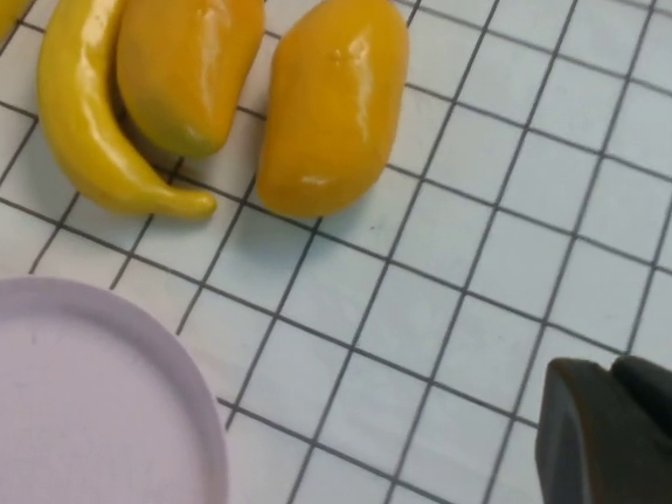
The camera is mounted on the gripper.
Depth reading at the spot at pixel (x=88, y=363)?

33.8 cm

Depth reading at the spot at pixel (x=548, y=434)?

10.9 cm

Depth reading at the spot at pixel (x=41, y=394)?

33.6 cm

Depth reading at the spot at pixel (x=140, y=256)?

35.4 cm

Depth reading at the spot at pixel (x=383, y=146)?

32.4 cm

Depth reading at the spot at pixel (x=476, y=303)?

34.2 cm

